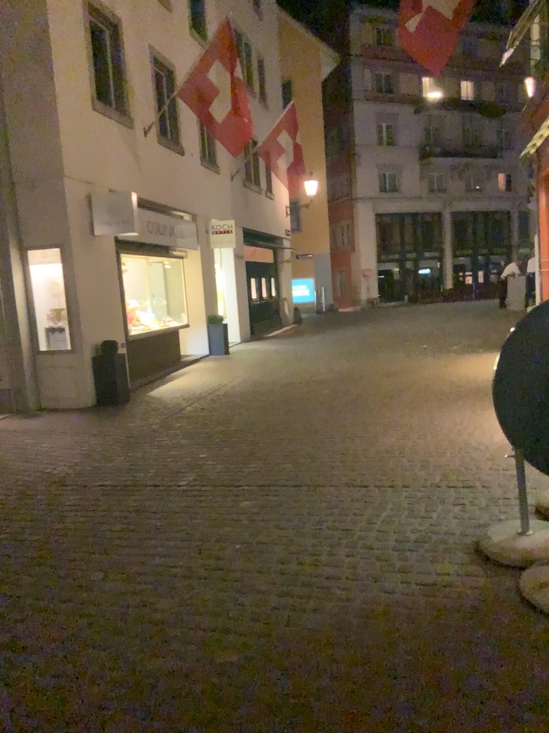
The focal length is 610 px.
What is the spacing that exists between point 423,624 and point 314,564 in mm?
801

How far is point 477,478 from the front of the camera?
13.5 feet

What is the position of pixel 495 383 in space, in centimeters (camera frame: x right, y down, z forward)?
(111, 13, 305)

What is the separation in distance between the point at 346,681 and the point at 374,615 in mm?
439

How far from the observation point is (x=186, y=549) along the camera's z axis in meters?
3.64

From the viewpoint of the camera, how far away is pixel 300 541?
3.57 metres

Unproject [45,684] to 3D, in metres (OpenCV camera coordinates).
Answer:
(-0.94, 1.34, 2.50)

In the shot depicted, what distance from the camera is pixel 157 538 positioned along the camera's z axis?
387cm

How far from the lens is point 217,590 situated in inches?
122

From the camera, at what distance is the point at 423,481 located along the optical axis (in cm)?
425

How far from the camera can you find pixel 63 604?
3.16 meters

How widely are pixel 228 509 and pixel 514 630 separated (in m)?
2.20

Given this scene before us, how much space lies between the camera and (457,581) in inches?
113

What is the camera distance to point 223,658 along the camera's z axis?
251cm

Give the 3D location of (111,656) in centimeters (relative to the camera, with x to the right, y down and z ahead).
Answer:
(-71, 129, 264)
